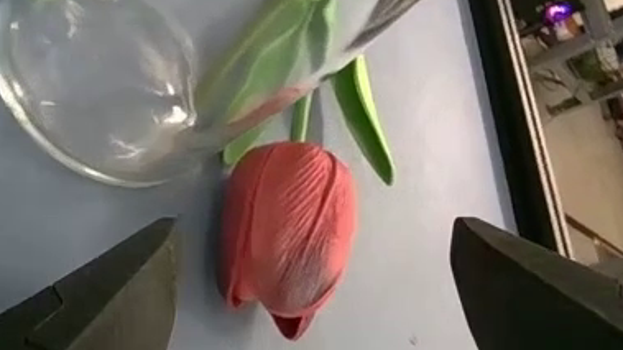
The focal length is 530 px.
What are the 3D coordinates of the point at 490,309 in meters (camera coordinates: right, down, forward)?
(0.031, 0.023, 0.094)

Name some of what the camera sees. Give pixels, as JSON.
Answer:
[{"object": "red tulip bud", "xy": [286, 240]}, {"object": "clear glass vase", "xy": [94, 86]}]

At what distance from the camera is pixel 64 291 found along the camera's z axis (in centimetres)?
7.1

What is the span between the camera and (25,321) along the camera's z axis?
0.207ft

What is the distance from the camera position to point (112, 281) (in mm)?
75

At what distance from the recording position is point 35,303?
2.67 inches

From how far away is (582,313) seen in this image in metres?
0.07

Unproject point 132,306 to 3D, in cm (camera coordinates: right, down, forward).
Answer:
(-2.6, 1.9, 7.7)

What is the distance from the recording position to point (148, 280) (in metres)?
0.08

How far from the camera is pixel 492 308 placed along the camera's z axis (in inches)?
3.69

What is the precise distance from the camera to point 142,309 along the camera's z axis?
0.264ft
